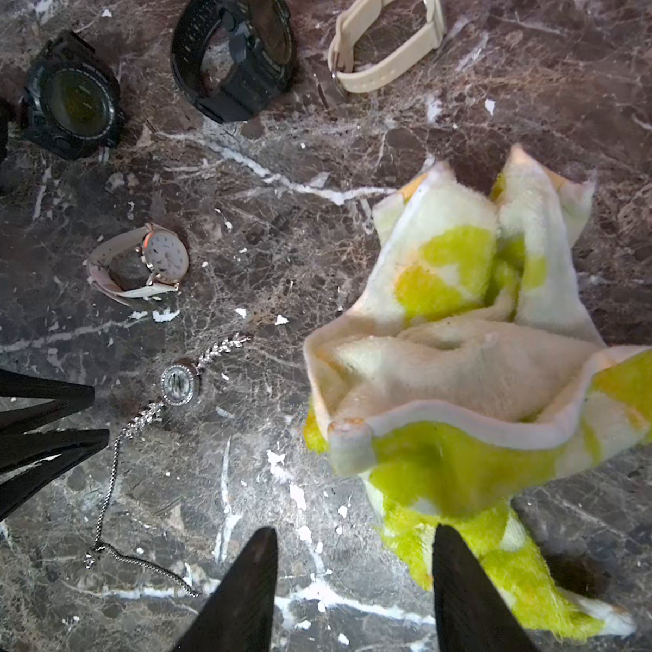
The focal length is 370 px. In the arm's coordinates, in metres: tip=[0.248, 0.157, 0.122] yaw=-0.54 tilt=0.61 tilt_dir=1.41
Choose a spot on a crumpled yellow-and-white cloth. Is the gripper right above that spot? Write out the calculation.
Crumpled yellow-and-white cloth: pixel (484, 368)
Going straight down, the gripper lands at: (380, 494)
Offset right in the image ≈ 0.038 m
Offset up in the image ≈ 0.044 m
Image right, in the arm's axes = (cos(yaw), sin(yaw)) = (cos(-0.54), sin(-0.54)) = (0.858, -0.514)
Image up, in the arm's axes = (-sin(yaw), cos(yaw)) = (0.514, 0.858)
Move = offset right * image right + offset up * image up = 0.038 * (0.858, -0.514) + 0.044 * (0.514, 0.858) = (0.055, 0.018) m
New position = tip + move = (0.248, 0.157) + (0.055, 0.018) = (0.303, 0.175) m
Length of the move = sqrt(0.055^2 + 0.018^2) = 0.058 m
Lined up (within 0.02 m)? 0.058 >= 0.02, so no
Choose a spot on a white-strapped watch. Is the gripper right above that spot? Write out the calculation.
White-strapped watch: pixel (167, 256)
Going straight down, the gripper lands at: (380, 494)
Offset right in the image ≈ -0.144 m
Offset up in the image ≈ 0.108 m
Image right, in the arm's axes = (cos(yaw), sin(yaw)) = (cos(-0.54), sin(-0.54)) = (0.858, -0.514)
Image up, in the arm's axes = (-sin(yaw), cos(yaw)) = (0.514, 0.858)
Move = offset right * image right + offset up * image up = -0.144 * (0.858, -0.514) + 0.108 * (0.514, 0.858) = (-0.068, 0.167) m
New position = tip + move = (0.248, 0.157) + (-0.068, 0.167) = (0.180, 0.324) m
Length of the move = sqrt((-0.068)^2 + 0.167^2) = 0.180 m
Lined up (within 0.02 m)? 0.180 >= 0.02, so no
